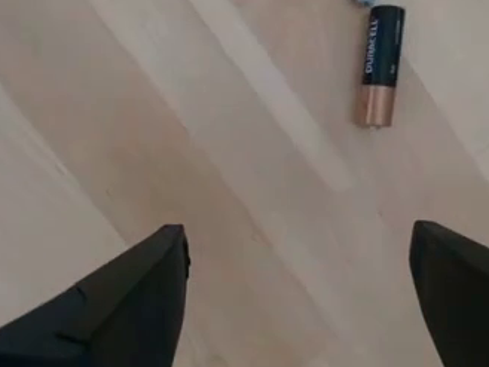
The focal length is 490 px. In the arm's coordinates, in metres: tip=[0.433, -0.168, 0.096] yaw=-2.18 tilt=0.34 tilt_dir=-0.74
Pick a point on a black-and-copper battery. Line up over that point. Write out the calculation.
Black-and-copper battery: pixel (387, 15)
Spot straight below the gripper: (270, 207)
Error right in the picture ≈ 0.046 m
Error up in the picture ≈ 0.078 m
Picture right, in the arm's axes = (cos(yaw), sin(yaw)) = (cos(-2.18), sin(-2.18)) = (-0.572, -0.820)
Picture up, in the arm's axes = (-sin(yaw), cos(yaw)) = (0.820, -0.572)
Move = error right × picture right + error up × picture up = 0.046 × (-0.572, -0.820) + 0.078 × (0.820, -0.572) = (0.038, -0.082) m
Goal = tip + move = (0.433, -0.168) + (0.038, -0.082) = (0.471, -0.250) m
Length of the move = √(0.038² + (-0.082)²) = 0.090 m
Lined up before moving (within 0.02 m)? 0.090 ≥ 0.02, so no
